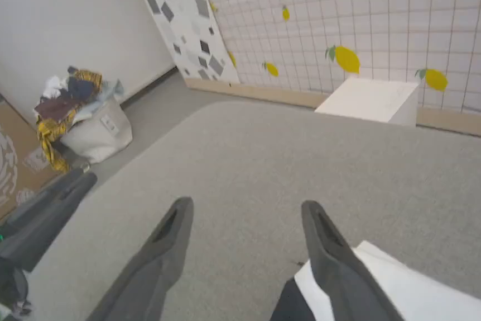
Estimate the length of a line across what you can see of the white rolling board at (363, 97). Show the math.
Real span ≈ 23.3 cm
Endpoints: (333, 93), (416, 104)
Span in the image = √((416 - 333)² + (104 - 93)²) = 84 px
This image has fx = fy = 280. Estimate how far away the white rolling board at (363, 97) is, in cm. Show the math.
Distance from the camera = focal length · real span / span in the image = 280 · 23.3 / 84 = 77.7 cm
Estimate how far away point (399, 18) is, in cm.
68.4
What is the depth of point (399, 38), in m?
0.716
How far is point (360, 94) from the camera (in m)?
0.821
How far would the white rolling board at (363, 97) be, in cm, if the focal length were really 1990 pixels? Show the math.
Distance from the camera = focal length · real span / span in the image = 1990 · 23.3 / 84 = 552.0 cm
